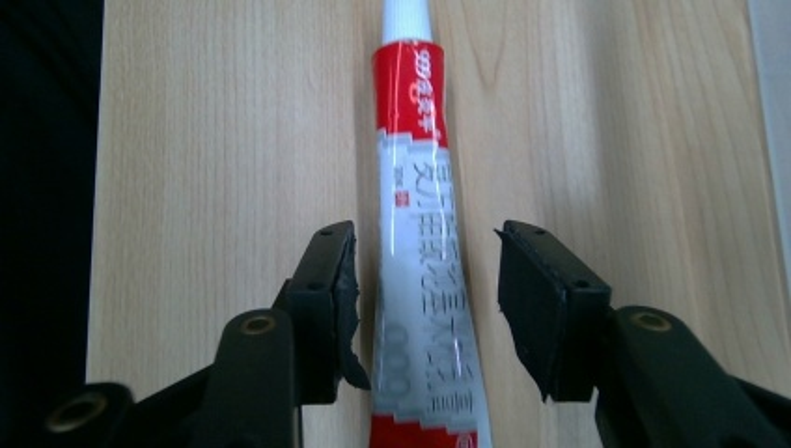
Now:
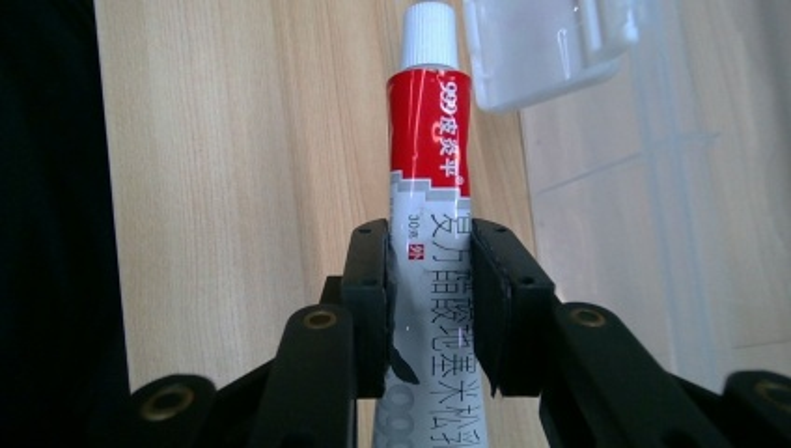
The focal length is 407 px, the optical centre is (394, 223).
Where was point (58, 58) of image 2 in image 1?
[38, 198]
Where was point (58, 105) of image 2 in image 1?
[28, 270]
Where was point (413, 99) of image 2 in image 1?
moved
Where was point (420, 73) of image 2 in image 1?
moved
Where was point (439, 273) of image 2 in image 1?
moved
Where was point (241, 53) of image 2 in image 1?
[300, 195]
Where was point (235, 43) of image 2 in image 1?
[293, 179]
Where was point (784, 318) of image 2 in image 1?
out of view
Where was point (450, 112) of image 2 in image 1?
moved
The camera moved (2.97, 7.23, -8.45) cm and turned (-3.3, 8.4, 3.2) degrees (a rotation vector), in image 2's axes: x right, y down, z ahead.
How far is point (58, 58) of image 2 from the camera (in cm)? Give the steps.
In image 1: (38, 198)
Lens distortion: small
Without the rotation = (38, 198) rotated by (3.3, -8.4, -3.2) degrees = (-88, 193)
Disparity in x = -88 - 58 = -146 px
Pixels from centre = -88 - 394 = -482 px
Depth = (focal length * move right - pixels from centre * move ahead) / disparity = (407 * 2.97 - (-482) * (-8.45)) / (-146) = (1208.79 - 4072.9) / (-146) = -2864.11 / (-146) = 19.6 cm
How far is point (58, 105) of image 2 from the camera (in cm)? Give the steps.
In image 1: (28, 270)
Lens distortion: small
Without the rotation = (28, 270) rotated by (3.3, -8.4, -3.2) degrees = (-91, 277)
Disparity in y = 277 - 105 = 172 px
Pixels from centre = 277 - 223 = 54 px
Depth = (focal length * move down - pixels from centre * move ahead) / disparity = (407 * 7.23 - 54 * (-8.45)) / 172 = (2942.61 - (-456.3)) / 172 = 3398.91 / 172 = 19.8 cm
